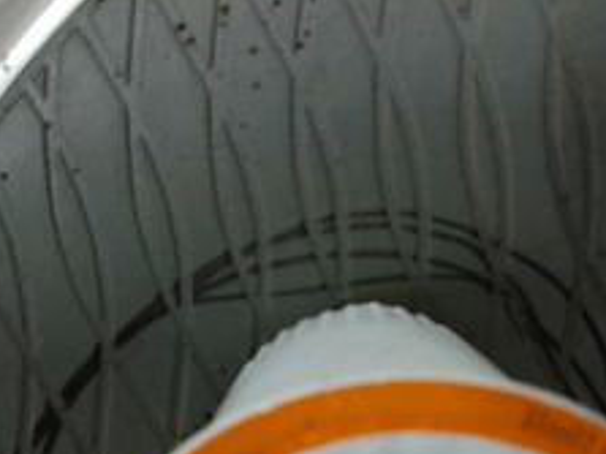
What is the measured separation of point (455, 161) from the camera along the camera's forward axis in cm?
9.9

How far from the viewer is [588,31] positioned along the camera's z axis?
0.095 metres

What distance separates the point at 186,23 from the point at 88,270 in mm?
32

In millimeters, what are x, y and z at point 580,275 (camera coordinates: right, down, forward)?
(33, 6, 100)

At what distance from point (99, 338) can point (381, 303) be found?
3.6 centimetres

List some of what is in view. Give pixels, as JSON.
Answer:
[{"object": "pod", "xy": [400, 447]}]

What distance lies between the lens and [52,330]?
0.105 m

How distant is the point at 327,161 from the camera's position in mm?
100

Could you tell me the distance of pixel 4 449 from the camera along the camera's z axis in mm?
108

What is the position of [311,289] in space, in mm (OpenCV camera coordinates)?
(1, 8, 103)

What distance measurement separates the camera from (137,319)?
0.343ft

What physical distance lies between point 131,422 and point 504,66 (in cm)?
6.4

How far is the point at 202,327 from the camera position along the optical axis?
0.104m

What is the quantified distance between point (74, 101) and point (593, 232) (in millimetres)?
64

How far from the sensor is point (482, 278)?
101 mm
